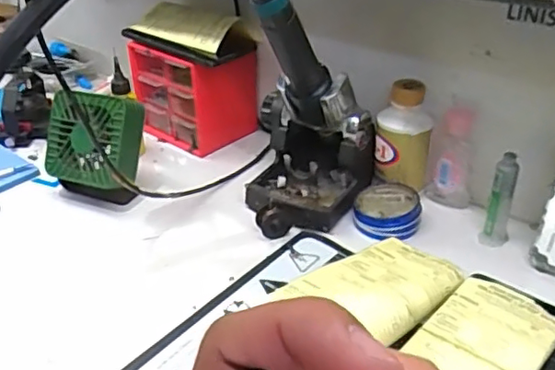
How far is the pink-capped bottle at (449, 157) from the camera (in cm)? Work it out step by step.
Edges: (470, 109), (445, 205)
Physical size: about 9.8 cm
Size in the image = sqrt((470 - 445)^2 + (205 - 109)^2) = 99 px
Focal length: about 600 px
Depth = focal length * physical size / size in the image = 600 * 9.8 / 99 = 59.4 cm
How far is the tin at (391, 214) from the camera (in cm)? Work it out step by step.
Edges: (352, 211), (422, 211)
Physical size: about 6.7 cm
Size in the image = 422 - 352 = 70 px
Depth = focal length * physical size / size in the image = 600 * 6.7 / 70 = 57.4 cm
